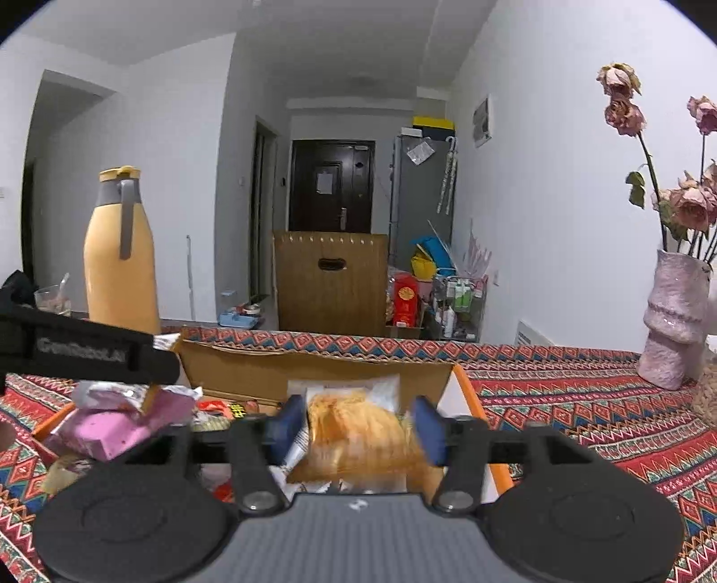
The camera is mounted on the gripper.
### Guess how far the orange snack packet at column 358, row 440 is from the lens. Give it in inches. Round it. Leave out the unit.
5

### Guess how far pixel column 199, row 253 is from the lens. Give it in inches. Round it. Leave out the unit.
99

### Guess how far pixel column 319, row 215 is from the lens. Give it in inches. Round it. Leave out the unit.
179

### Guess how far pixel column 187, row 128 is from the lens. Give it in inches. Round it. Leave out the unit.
86

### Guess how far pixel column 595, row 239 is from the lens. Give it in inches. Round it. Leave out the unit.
33

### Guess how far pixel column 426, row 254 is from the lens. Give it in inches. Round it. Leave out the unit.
102

